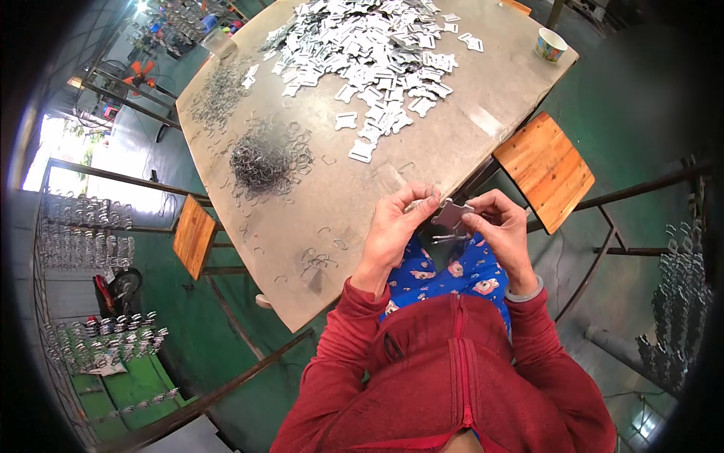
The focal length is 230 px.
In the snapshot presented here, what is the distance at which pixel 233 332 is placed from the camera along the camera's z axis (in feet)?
4.690

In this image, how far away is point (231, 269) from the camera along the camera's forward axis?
38.48 inches

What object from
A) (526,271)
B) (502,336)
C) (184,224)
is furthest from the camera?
(184,224)

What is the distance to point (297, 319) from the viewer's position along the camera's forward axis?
0.482 metres

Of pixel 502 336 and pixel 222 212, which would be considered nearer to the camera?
pixel 502 336

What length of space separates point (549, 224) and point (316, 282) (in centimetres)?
63.1

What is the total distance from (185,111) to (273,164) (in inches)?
27.80

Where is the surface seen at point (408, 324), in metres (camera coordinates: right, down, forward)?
(0.077, 0.172, 0.399)

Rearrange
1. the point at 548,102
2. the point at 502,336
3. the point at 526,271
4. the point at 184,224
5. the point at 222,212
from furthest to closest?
the point at 548,102
the point at 184,224
the point at 222,212
the point at 502,336
the point at 526,271

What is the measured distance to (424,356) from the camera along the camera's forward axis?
26.1 cm

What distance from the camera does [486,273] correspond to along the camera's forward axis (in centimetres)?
49.0

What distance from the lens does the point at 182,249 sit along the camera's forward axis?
81.6cm

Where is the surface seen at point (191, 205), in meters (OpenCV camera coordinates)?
(-0.787, -0.113, 0.816)

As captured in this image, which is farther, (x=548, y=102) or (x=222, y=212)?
(x=548, y=102)

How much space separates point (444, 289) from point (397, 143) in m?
0.332

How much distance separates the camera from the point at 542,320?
0.250 metres

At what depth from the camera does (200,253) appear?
78.4cm

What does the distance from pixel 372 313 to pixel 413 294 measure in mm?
219

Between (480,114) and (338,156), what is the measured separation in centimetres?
33.2

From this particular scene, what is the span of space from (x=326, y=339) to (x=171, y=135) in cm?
298.0

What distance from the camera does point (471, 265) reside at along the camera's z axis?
1.810ft

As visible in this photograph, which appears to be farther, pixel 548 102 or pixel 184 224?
pixel 548 102

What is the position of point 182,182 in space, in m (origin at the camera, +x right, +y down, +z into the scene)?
(-1.863, -0.490, 1.755)
